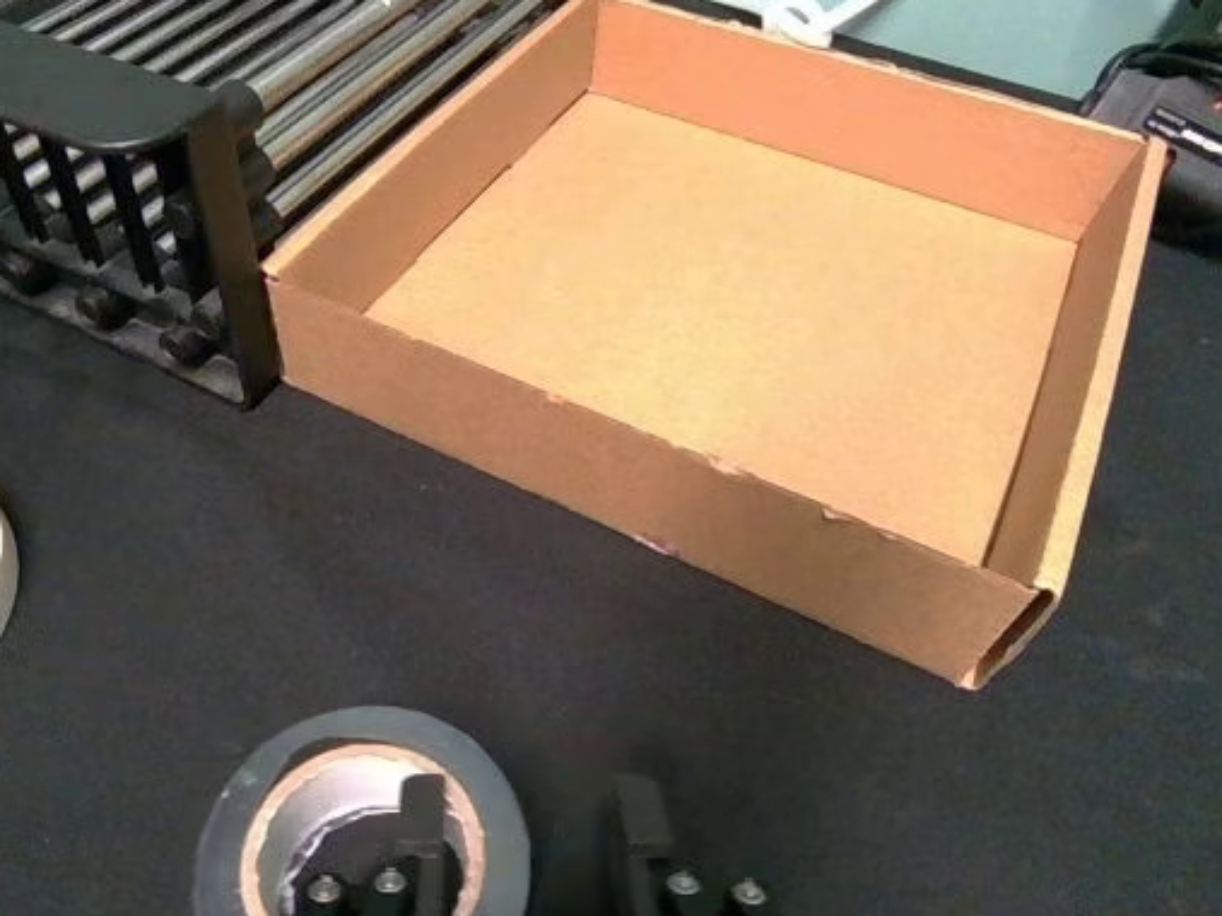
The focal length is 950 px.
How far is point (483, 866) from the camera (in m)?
0.18
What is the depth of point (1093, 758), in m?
0.21
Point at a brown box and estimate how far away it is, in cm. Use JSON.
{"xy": [767, 304], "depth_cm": 29.9}
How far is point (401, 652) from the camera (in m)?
0.22
